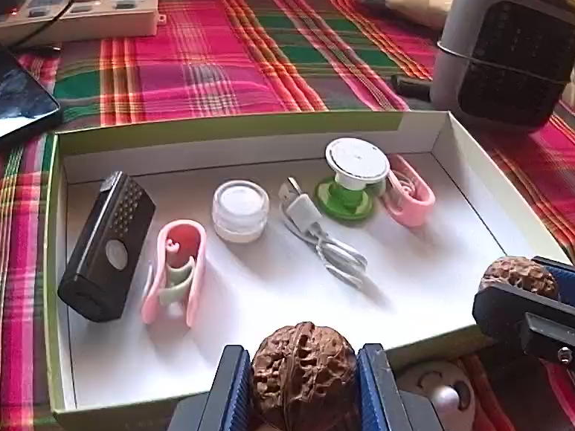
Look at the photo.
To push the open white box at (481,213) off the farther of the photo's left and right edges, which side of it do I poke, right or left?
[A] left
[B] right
B
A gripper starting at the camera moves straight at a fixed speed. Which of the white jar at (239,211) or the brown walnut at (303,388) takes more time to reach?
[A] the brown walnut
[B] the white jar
B
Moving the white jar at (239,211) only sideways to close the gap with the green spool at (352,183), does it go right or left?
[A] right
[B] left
A
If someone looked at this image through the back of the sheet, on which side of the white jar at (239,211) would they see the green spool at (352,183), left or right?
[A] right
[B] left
B
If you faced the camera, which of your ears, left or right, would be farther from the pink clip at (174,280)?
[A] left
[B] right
A
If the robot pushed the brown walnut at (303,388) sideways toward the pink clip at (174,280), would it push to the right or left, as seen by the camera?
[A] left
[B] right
A
